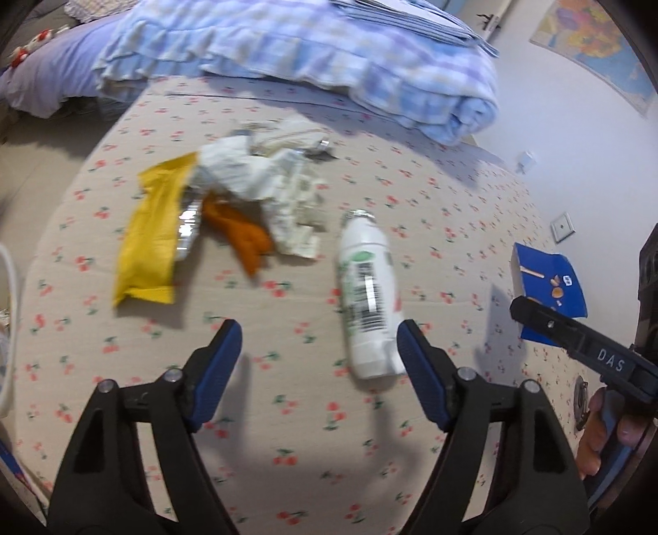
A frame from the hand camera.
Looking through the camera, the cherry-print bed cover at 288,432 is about 12.4 cm away.
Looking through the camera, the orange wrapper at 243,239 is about 15.8 cm away.
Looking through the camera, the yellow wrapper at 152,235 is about 12.4 cm away.
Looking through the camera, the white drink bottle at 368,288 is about 15.2 cm away.
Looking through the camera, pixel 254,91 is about 27.4 cm away.
